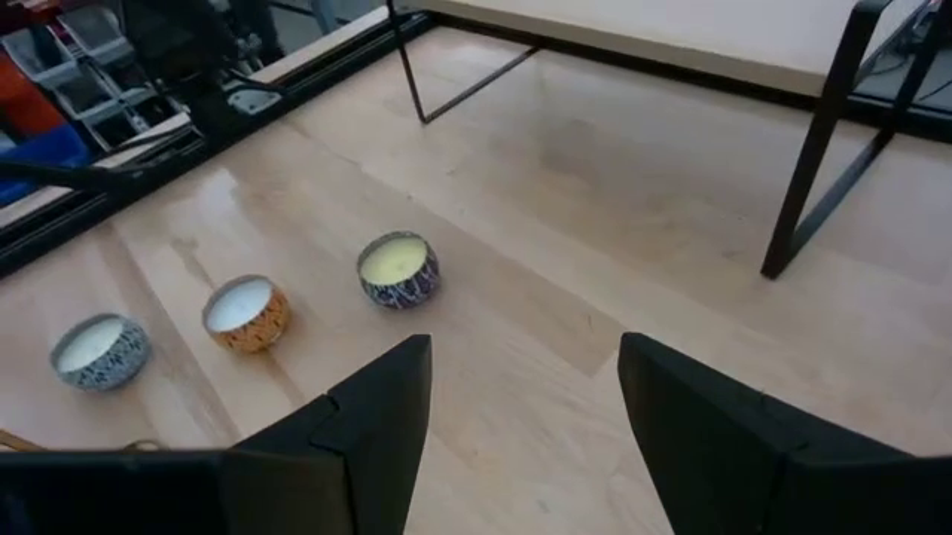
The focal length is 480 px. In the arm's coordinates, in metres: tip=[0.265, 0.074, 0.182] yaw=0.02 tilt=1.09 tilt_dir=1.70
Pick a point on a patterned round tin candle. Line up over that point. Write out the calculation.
Patterned round tin candle: at (397, 266)
Going straight down, the gripper lands: below the image
Gap right in the image ≈ -0.110 m
Gap up in the image ≈ 0.192 m
Image right, in the arm's axes = (cos(yaw), sin(yaw)) = (cos(0.02), sin(0.02)) = (1.000, 0.020)
Image up, in the arm's axes = (-sin(yaw), cos(yaw)) = (-0.020, 1.000)
Move = gap right * image right + gap up * image up = -0.110 * (1.000, 0.020) + 0.192 * (-0.020, 1.000) = (-0.114, 0.190) m
New position = tip + move = (0.265, 0.074) + (-0.114, 0.190) = (0.151, 0.264) m
Length of the move = sqrt((-0.114)^2 + 0.190^2) = 0.222 m
Lined up to begin with (within 0.02 m)? 0.222 >= 0.02, so no
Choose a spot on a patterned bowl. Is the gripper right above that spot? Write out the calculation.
Patterned bowl: at (100, 354)
Going straight down, the gripper lands: below the image
Gap right in the image ≈ -0.340 m
Gap up in the image ≈ 0.134 m
Image right, in the arm's axes = (cos(yaw), sin(yaw)) = (cos(0.02), sin(0.02)) = (1.000, 0.020)
Image up, in the arm's axes = (-sin(yaw), cos(yaw)) = (-0.020, 1.000)
Move = gap right * image right + gap up * image up = -0.340 * (1.000, 0.020) + 0.134 * (-0.020, 1.000) = (-0.343, 0.127) m
New position = tip + move = (0.265, 0.074) + (-0.343, 0.127) = (-0.078, 0.201) m
Length of the move = sqrt((-0.343)^2 + 0.127^2) = 0.366 m
Lined up (within 0.02 m)? 0.366 >= 0.02, so no
